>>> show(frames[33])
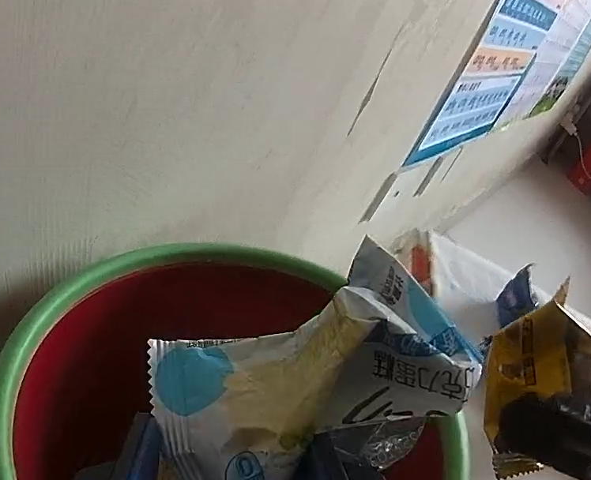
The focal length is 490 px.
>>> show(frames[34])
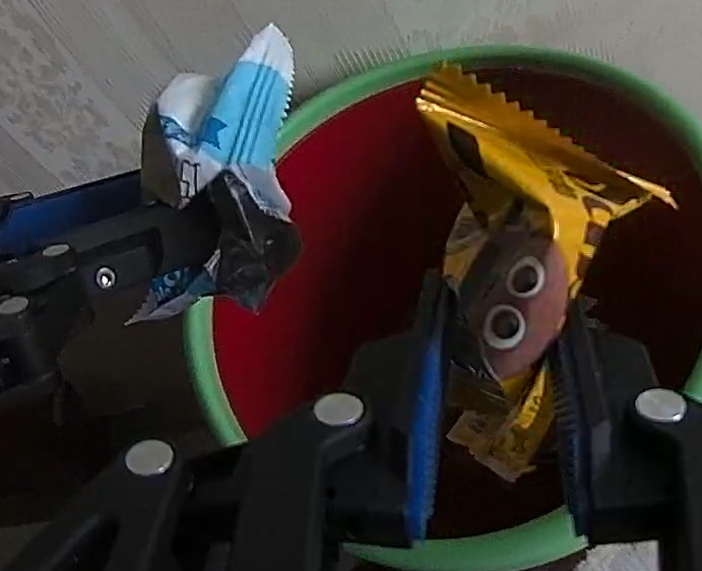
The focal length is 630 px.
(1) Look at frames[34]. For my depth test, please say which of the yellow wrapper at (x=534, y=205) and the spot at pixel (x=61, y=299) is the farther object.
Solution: spot at pixel (x=61, y=299)
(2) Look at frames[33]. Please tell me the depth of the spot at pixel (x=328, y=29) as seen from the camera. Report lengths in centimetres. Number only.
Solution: 30.0
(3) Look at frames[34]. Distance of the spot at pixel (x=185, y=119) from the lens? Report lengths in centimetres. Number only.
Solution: 13.6
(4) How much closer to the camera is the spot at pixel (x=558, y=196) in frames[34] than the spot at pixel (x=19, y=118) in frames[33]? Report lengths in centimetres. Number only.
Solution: 7.3
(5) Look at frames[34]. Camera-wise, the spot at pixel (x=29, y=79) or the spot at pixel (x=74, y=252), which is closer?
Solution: spot at pixel (x=74, y=252)
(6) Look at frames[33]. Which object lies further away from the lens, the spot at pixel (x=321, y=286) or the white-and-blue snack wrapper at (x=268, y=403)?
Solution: spot at pixel (x=321, y=286)
